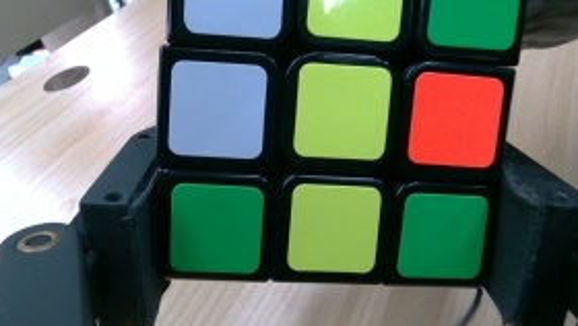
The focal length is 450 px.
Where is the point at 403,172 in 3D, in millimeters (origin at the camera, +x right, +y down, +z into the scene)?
(21, 2, 86)

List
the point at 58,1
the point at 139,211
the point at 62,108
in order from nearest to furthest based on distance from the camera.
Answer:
1. the point at 139,211
2. the point at 62,108
3. the point at 58,1

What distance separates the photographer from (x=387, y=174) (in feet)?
0.282

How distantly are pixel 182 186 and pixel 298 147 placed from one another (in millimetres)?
23

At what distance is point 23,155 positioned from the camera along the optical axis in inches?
13.63

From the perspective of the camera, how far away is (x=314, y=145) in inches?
3.30

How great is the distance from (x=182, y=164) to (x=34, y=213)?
0.837 feet

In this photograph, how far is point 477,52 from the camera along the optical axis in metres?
0.083

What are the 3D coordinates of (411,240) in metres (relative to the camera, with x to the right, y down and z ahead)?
(0.023, 0.015, 0.087)

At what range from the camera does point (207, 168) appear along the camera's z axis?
0.084 m

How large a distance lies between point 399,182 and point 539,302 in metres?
0.031

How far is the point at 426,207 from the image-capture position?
0.086m

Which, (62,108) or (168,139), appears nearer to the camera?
(168,139)

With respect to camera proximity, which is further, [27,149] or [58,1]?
[58,1]

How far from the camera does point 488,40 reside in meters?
0.083

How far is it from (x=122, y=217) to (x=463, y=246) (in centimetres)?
6.3

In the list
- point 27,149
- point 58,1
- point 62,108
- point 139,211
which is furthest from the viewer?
point 58,1

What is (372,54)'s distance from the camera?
0.267 feet

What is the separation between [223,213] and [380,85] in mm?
37

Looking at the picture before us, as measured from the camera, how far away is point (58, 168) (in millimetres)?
323

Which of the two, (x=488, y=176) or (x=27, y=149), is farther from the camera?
(x=27, y=149)

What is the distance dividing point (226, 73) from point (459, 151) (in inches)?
1.80

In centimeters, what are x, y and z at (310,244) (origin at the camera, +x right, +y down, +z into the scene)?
(0.4, 1.5, 8.6)
